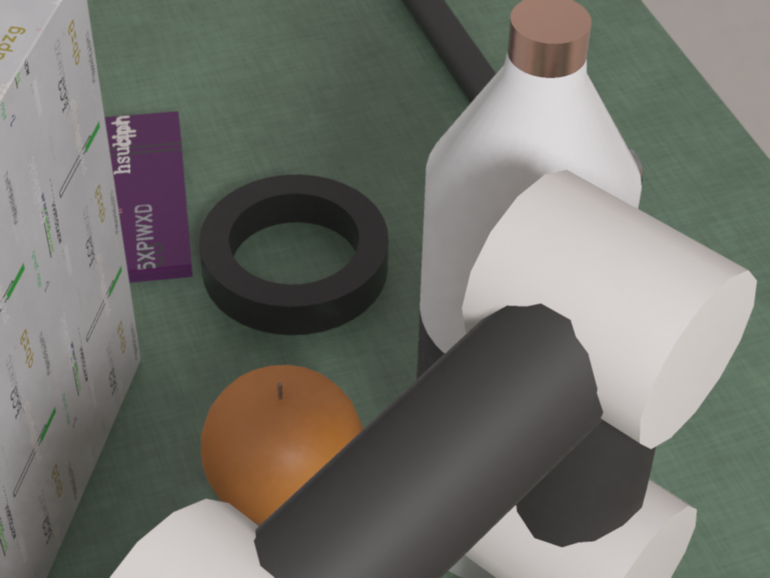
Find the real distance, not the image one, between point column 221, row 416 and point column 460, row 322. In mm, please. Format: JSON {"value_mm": 165}
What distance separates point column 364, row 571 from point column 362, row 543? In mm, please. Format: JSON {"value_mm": 8}
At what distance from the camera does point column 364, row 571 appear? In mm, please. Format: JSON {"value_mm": 472}
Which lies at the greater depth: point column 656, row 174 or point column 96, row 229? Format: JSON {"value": "point column 656, row 174"}
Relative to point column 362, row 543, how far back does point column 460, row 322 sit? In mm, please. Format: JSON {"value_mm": 171}
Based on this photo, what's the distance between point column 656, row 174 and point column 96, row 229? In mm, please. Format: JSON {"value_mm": 389}
